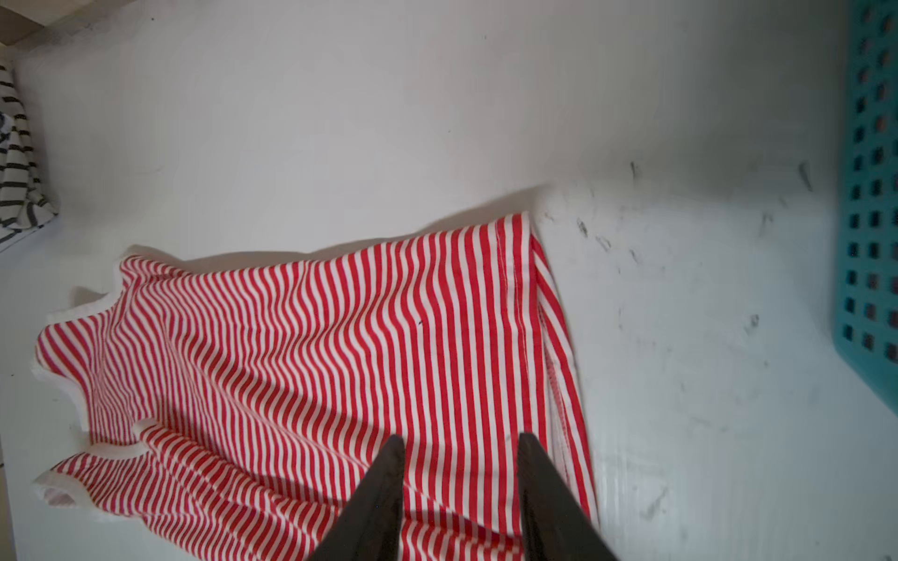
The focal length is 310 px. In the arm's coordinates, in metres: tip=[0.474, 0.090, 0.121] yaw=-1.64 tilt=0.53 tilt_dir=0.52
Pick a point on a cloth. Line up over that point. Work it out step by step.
Cloth: at (340, 340)
Where the gripper would land: (507, 353)
Error right in the image ≈ -0.123 m
Error up in the image ≈ -0.002 m
Image right, in the arm's axes = (cos(yaw), sin(yaw)) = (cos(-1.64), sin(-1.64)) = (-0.069, -0.998)
Image up, in the arm's axes = (-sin(yaw), cos(yaw)) = (0.998, -0.069)
Move = error right × image right + error up × image up = -0.123 × (-0.069, -0.998) + (-0.002) × (0.998, -0.069) = (0.006, 0.123) m
Target = tip + move = (0.474, 0.090) + (0.006, 0.123) = (0.480, 0.213) m
Length of the move = √(0.006² + 0.123²) = 0.123 m
Lined up to begin with (within 0.02 m)? 0.123 ≥ 0.02, so no
